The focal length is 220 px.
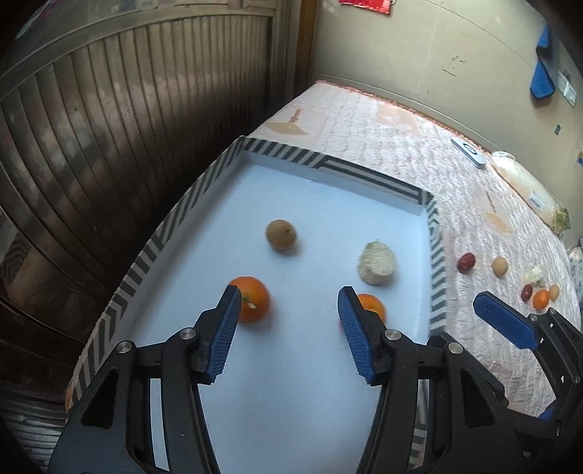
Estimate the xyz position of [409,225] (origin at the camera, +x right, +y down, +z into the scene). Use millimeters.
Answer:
(131, -14, 218)

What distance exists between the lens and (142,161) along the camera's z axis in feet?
0.83

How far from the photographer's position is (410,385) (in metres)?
0.05

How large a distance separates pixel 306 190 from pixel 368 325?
17.6 centimetres

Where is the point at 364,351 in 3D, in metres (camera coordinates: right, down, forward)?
(0.028, 0.041, 0.072)

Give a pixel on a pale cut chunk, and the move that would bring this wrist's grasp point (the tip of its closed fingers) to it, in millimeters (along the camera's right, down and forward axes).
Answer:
[377,263], offset (71, -15, 38)

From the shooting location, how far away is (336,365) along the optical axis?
14.0 cm

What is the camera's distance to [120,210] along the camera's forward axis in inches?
9.47

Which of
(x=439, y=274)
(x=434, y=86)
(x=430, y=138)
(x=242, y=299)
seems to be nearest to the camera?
(x=242, y=299)

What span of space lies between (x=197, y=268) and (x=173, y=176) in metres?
0.24

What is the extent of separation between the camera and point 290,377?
133 millimetres

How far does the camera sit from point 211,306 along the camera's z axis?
0.16 meters

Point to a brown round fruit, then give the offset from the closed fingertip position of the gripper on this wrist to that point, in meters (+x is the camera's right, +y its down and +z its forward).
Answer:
[281,235], offset (-0.005, -0.037, 0.045)

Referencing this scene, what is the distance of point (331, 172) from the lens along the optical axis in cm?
22.9

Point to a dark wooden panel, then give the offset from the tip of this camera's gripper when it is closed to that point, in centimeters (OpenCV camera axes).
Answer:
[109, 146], offset (-21.2, -14.5, 5.7)

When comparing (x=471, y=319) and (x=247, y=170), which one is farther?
(x=247, y=170)

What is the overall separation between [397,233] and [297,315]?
0.13 metres

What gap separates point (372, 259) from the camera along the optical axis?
169 millimetres

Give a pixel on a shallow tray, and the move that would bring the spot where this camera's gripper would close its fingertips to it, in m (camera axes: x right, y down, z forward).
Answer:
(364, 175), offset (0.080, -0.101, 0.088)

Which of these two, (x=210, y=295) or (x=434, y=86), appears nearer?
(x=210, y=295)

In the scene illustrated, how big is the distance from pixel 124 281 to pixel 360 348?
5.88 inches
